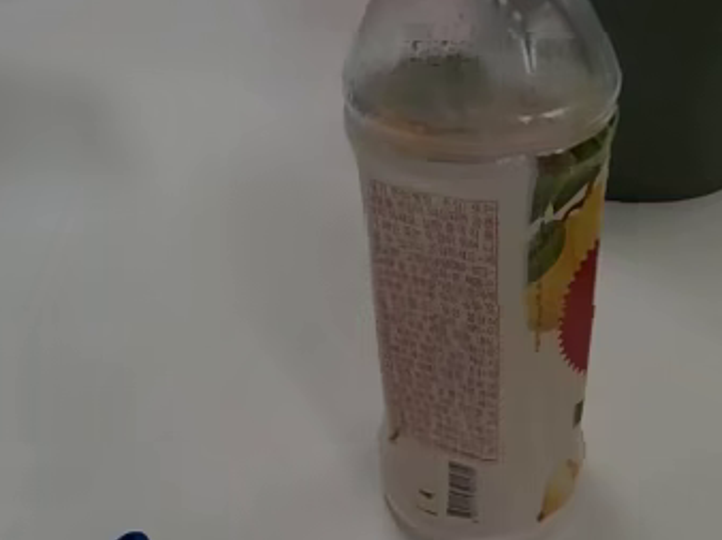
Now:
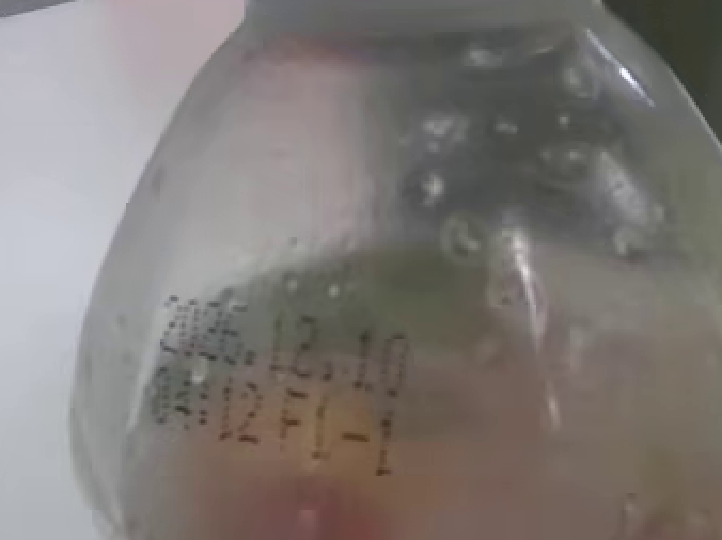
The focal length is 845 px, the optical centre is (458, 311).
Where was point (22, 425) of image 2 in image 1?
[224, 213]
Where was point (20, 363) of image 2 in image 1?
[221, 178]
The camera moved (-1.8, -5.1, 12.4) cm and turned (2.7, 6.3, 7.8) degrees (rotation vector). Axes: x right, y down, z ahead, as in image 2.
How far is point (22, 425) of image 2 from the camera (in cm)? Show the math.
In image 1: (224, 213)
Lens distortion: small
Corrected for the turn = (224, 213) rotated by (-2.7, -6.3, -7.8) degrees = (113, 290)
Shift in y = 290 − 425 = -135 px
Pixels from centre = 290 − 311 = -21 px
Depth = (focal length × move down − pixels from centre × move ahead) / shift = (845 × (-5.1) − (-21) × 12.4) / (-135) = (-4309.5 − (-260.4)) / (-135) = -4049.1 / (-135) = 30.0 cm
